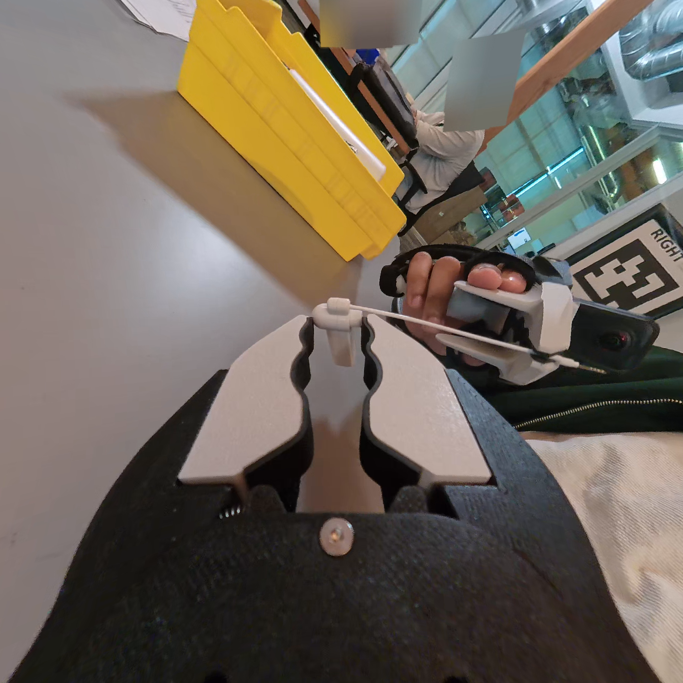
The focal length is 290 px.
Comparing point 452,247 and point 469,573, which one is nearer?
point 469,573

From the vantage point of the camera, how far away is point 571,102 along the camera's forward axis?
4.465 meters

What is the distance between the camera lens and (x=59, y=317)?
0.475 ft

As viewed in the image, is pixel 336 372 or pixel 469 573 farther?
pixel 336 372

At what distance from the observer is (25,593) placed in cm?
10.1

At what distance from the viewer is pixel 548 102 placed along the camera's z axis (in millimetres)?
4709

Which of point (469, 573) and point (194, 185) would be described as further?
point (194, 185)

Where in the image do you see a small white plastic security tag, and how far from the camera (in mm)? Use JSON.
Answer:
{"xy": [337, 325], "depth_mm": 132}

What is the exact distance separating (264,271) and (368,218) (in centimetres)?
16.0

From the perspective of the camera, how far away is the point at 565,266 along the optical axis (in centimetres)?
17.4

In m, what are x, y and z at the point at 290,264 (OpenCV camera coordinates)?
(-0.056, -0.084, 0.310)

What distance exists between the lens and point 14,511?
4.22 inches

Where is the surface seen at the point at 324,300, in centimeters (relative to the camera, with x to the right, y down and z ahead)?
(-1.9, -4.7, 32.7)

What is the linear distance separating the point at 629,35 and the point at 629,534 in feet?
14.417

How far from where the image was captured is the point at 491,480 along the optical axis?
0.206 feet

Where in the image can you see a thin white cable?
(443, 327)

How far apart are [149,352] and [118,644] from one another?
156mm

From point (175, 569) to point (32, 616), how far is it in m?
0.114

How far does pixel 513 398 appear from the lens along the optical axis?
1.224 feet
